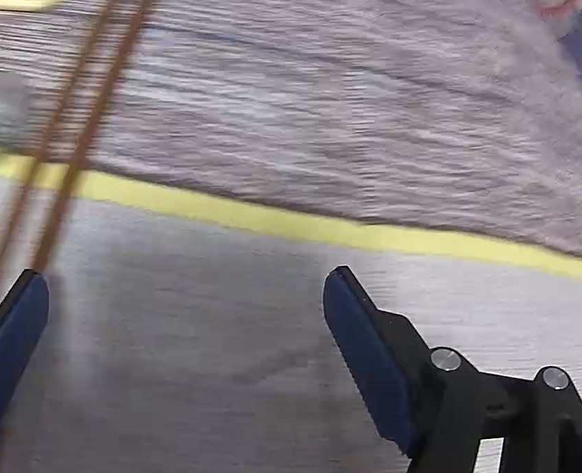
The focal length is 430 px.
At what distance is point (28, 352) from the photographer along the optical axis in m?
0.088

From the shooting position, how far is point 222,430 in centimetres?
11.6

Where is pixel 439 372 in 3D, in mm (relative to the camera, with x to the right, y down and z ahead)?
(31, 28, 81)

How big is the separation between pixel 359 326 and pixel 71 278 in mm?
86

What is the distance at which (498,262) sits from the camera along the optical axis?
16.9cm

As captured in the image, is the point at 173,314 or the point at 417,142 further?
the point at 417,142

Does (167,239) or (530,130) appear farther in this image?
(530,130)

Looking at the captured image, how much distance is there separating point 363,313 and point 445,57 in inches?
7.37

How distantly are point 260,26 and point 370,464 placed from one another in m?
0.195

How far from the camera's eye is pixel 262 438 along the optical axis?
4.64 inches

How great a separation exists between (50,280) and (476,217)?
6.59 inches

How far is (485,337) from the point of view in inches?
6.04

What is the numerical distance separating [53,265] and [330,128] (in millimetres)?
121

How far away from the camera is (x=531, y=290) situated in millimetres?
170

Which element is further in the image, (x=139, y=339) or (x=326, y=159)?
(x=326, y=159)

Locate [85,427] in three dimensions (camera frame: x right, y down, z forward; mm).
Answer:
(-54, 57, 104)

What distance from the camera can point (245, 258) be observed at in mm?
141

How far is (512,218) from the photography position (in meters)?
0.182

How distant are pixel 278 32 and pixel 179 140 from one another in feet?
0.282

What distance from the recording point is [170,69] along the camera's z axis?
0.547 feet

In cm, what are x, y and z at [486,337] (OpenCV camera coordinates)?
(7.8, 4.2, 15.3)

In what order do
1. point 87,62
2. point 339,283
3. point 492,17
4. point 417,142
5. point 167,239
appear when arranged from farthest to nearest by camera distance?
point 492,17
point 417,142
point 87,62
point 167,239
point 339,283

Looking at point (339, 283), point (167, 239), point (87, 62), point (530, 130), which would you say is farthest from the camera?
point (530, 130)
